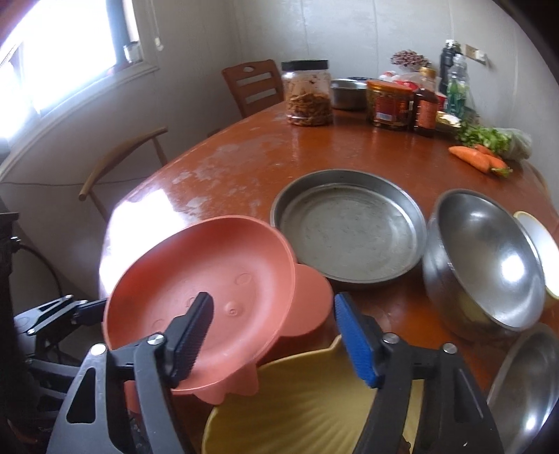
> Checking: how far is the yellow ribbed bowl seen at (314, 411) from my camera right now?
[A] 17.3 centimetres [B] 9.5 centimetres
[B] 9.5 centimetres
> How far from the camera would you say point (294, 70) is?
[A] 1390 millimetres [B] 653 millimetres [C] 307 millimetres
[C] 307 millimetres
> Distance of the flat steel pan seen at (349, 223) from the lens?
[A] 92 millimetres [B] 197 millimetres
[B] 197 millimetres
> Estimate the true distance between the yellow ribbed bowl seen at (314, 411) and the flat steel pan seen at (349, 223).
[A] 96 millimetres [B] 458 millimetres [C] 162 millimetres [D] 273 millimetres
[C] 162 millimetres
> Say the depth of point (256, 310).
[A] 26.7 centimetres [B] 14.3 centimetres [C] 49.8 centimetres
[B] 14.3 centimetres
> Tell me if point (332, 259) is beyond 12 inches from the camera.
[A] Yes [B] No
[B] No
